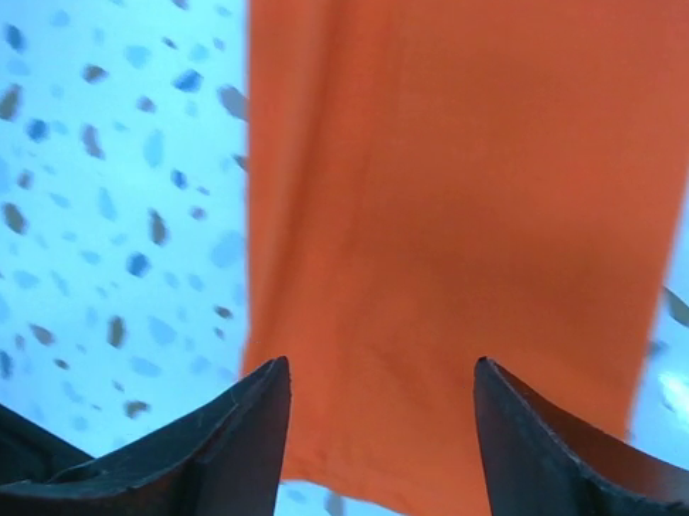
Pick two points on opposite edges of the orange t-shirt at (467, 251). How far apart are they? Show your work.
Physical size ≈ 19.1 cm
Opposite edges: (250, 249), (666, 253)
Size in pixels = √((666 − 250)² + (253 − 249)²) = 416 px
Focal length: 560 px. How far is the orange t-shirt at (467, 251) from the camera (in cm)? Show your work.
Distance = focal length × physical size ÷ size in pixels = 560 × 19.1 ÷ 416 = 25.7 cm
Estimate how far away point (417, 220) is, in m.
0.25
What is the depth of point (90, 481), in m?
0.07
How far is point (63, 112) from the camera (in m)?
0.31
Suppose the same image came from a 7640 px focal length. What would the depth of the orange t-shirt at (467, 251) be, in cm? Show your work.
Distance = focal length × physical size ÷ size in pixels = 7640 × 19.1 ÷ 416 = 350.8 cm
